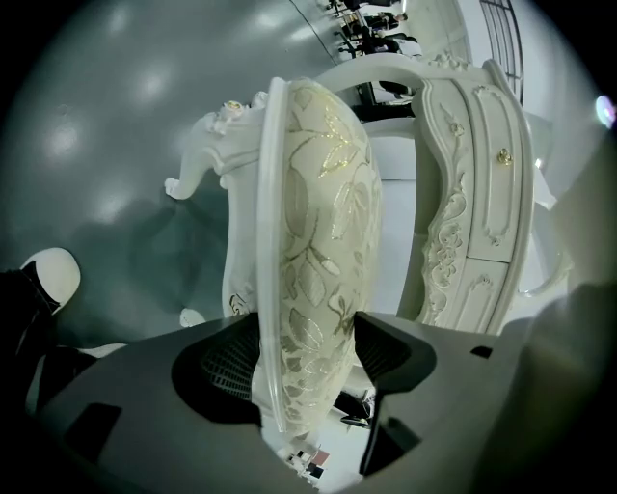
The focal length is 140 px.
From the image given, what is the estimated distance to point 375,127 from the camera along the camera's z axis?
0.50 metres

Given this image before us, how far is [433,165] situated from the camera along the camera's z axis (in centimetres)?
40.5

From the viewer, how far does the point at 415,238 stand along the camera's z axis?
50.8 cm

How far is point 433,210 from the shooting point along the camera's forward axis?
441 millimetres

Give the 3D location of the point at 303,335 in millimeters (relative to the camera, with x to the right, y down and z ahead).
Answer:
(-3, 49, 72)

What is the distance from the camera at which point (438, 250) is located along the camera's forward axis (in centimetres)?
23.4

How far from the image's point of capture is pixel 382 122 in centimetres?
47.7

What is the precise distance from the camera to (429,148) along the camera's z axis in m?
0.40

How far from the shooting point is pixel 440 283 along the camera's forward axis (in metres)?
0.24

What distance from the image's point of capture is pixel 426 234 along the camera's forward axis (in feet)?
1.55

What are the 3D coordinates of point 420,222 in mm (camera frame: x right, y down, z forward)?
(440, -90, 483)
